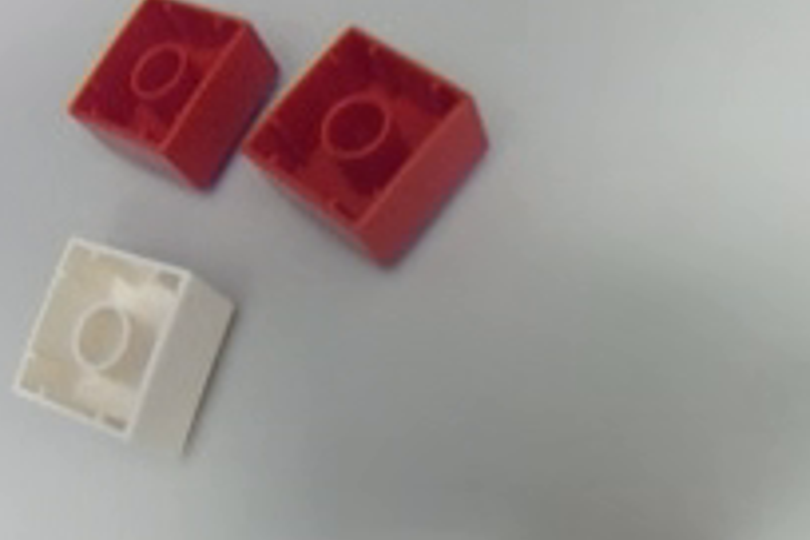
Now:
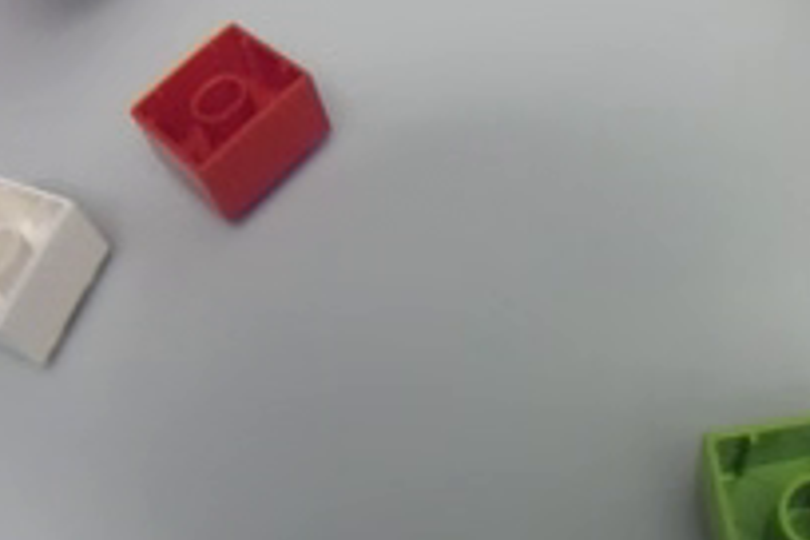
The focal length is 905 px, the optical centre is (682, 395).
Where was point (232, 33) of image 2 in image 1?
[355, 40]
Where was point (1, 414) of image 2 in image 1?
[135, 518]
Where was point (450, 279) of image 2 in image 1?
[660, 334]
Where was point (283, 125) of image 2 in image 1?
[442, 157]
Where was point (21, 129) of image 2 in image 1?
[84, 157]
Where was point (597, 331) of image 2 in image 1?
out of view
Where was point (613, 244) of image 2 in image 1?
out of view
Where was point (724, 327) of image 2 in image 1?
out of view
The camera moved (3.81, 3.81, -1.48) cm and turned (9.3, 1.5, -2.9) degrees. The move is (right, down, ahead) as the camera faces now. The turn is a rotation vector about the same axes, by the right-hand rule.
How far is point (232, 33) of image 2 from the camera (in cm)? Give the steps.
Same point in image 1: (355, 40)
Lens distortion: too large to triangulate
Estimated depth ≈ 17.3 cm
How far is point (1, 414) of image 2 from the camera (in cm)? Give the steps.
Same point in image 1: (135, 518)
Lens distortion: too large to triangulate
Estimated depth ≈ 15.8 cm
